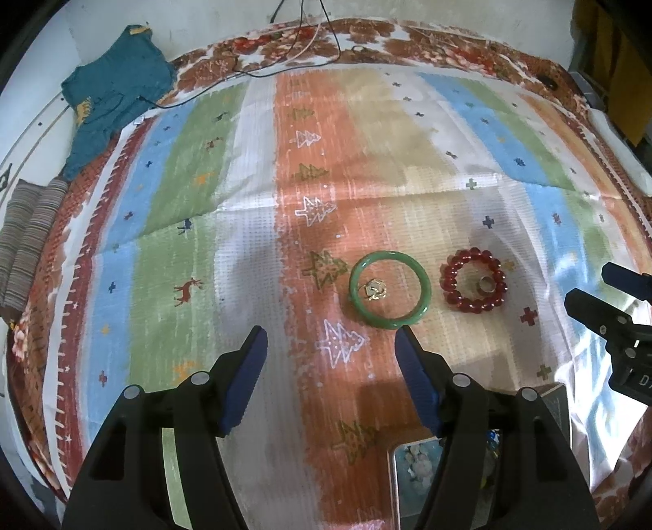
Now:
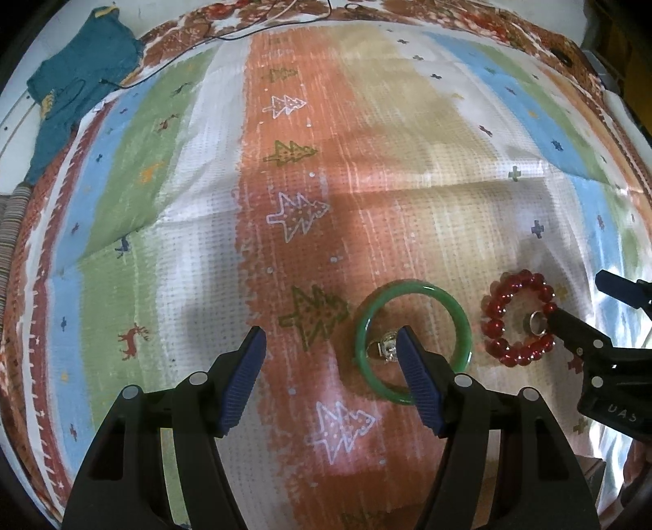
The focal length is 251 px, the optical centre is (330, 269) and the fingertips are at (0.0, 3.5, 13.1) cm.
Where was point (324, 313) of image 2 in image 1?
[331, 268]
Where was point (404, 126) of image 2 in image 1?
[390, 154]
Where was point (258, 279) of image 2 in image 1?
[289, 247]
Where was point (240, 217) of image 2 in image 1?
[277, 211]
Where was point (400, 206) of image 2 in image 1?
[381, 206]
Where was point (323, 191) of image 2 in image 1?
[332, 197]
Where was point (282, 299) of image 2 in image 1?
[304, 259]
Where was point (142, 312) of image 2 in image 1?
[199, 270]
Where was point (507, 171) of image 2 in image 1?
[464, 182]
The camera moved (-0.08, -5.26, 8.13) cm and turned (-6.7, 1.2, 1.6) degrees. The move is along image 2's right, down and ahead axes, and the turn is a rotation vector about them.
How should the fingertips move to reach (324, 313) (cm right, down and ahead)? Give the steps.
In image 1: (331, 268)
Lens distortion: small
With the camera's turn undone = (331, 268) rotated by (6.7, -1.2, -1.6) degrees = (325, 239)
Shift in y = 239 − 313 = -74 px
Pixels from centre = 239 − 269 = -30 px
Depth = (focal length × move down − pixels from centre × move ahead) ÷ shift = (251 × (-5.26) − (-30) × 8.13) ÷ (-74) = (-1320.26 − (-243.9)) ÷ (-74) = -1076.36 ÷ (-74) = 14.5 cm
Right of the camera = (x − centre x) × depth ÷ focal length = (324 − 330) × 14.5 ÷ 251 = -0.3 cm
Down from the camera = (y − centre y) × depth ÷ focal length = (313 − 269) × 14.5 ÷ 251 = 2.5 cm
From the fingertips = (right, down, depth) − fingertips = (-0.3, 2.5, 14.5) − (0.0, 3.5, 13.1) = (-0.3, -1.0, 1.4) cm
Between the fingers? no
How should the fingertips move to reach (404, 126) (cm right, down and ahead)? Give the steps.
In image 1: (390, 154)
Lens distortion: too large to triangulate
Depth ≈ 18.9 cm
Right of the camera ≈ 6.6 cm
Down from the camera ≈ -12.6 cm
From the fingertips = (right, down, depth) − fingertips = (6.6, -12.6, 18.9) − (0.0, 3.5, 13.1) = (6.6, -16.1, 5.8) cm
Between the fingers? no
